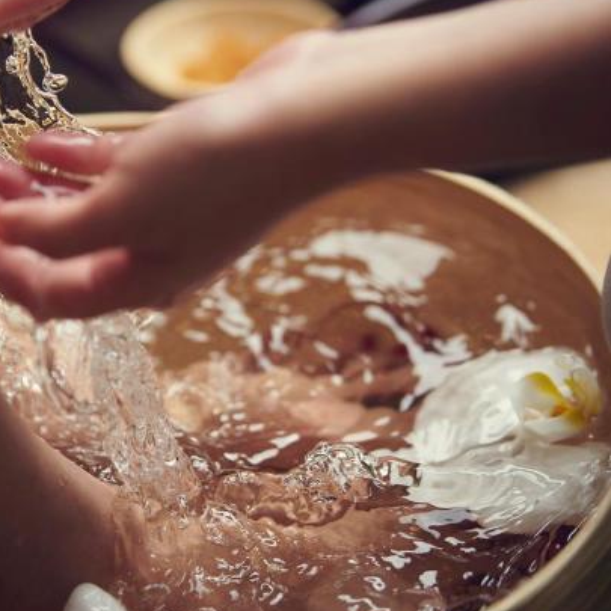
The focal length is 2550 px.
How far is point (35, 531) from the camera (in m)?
0.680
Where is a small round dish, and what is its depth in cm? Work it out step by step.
Location: (213, 35)
Endpoints: (122, 62), (325, 3)
Apparent span = √((325 − 122)² + (62 − 3)²) = 211 px
Actual span ≈ 8.4 cm
Depth = focal length × actual span / apparent span = 2550 × 8.4 / 211 = 101.5 cm
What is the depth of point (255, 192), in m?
0.603
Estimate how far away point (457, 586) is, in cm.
68.9
